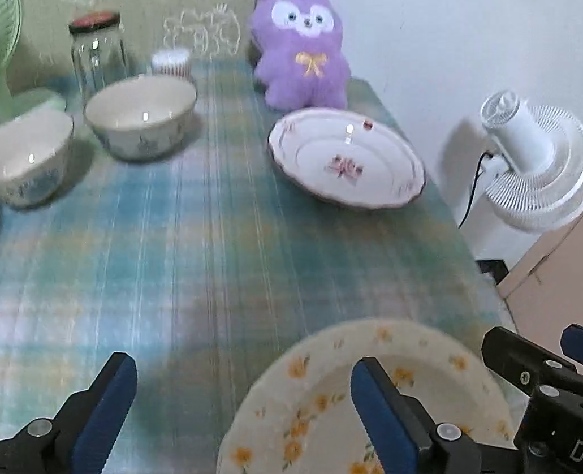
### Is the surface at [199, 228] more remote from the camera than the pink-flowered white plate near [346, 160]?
nope

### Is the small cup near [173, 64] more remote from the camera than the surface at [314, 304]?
yep

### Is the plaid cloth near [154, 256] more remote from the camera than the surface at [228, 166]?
nope

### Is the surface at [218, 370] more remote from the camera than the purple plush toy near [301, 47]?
nope

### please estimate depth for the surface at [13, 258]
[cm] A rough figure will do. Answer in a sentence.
The range from the camera to the surface at [13, 258] is 26 centimeters.

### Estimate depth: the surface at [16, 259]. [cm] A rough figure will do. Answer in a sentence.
From where the picture was taken, the surface at [16, 259] is about 26 centimeters away.

